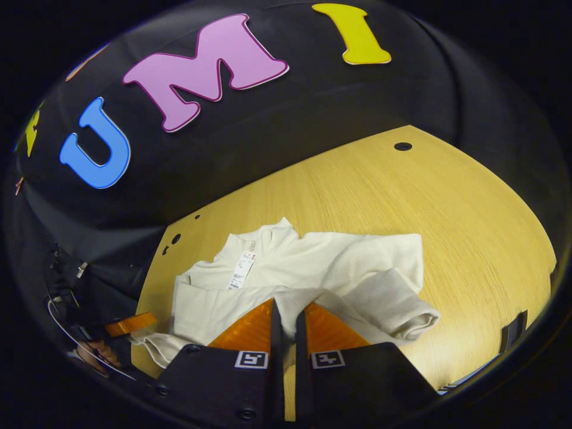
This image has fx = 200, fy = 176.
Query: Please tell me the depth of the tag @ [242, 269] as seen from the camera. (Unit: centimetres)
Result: roughly 39.1 cm
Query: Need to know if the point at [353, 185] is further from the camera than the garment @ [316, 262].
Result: yes
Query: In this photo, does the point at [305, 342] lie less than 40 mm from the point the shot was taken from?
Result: no
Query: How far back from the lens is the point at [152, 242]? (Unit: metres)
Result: roughly 0.712 m
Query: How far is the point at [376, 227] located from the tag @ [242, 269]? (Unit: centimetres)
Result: roughly 29.2 cm
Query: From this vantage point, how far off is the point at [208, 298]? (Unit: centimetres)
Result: roughly 36.1 cm
